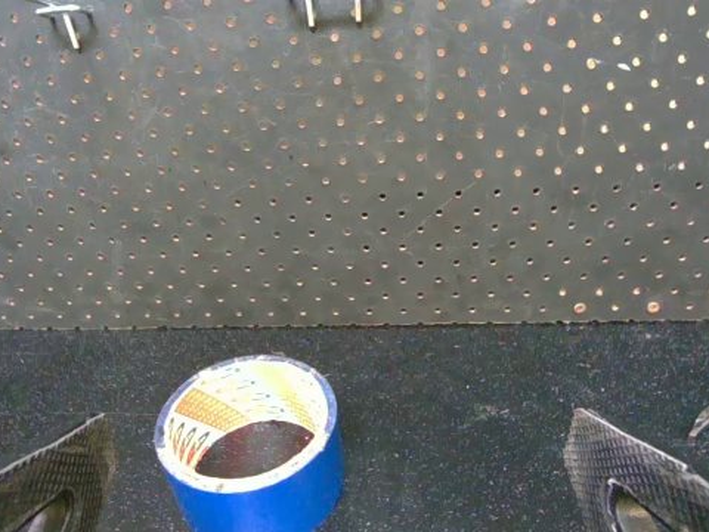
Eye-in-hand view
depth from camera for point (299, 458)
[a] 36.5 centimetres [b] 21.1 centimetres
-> b
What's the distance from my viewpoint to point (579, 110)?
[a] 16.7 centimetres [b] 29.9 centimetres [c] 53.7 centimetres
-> b
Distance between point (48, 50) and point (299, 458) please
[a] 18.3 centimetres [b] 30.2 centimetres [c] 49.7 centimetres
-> b
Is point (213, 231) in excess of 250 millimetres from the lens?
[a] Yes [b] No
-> a
